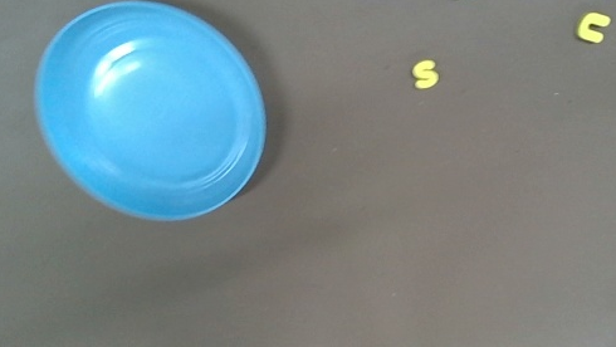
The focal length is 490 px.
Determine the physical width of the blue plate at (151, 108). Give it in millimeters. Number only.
197

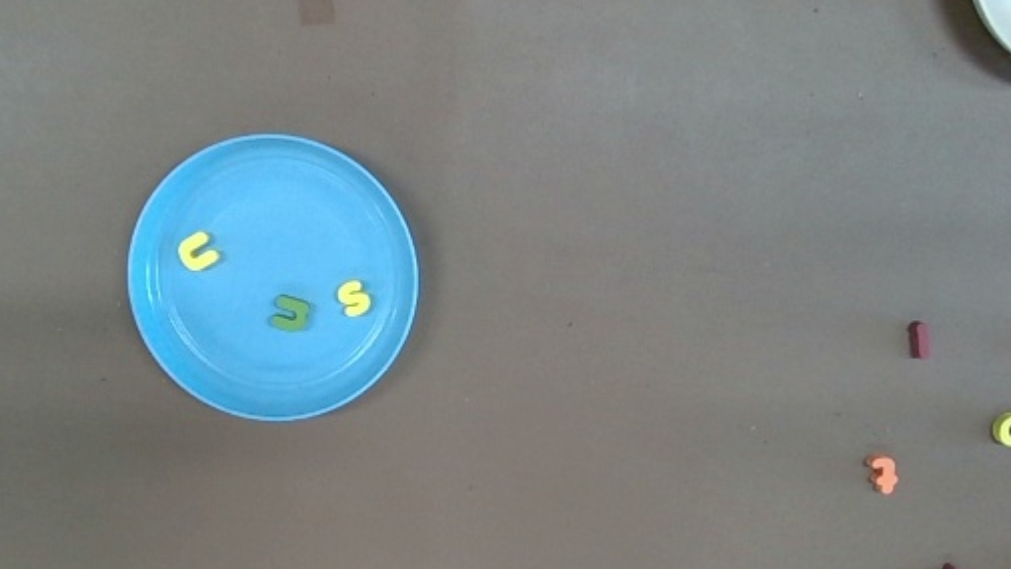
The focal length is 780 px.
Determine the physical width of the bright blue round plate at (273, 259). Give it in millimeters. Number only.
198

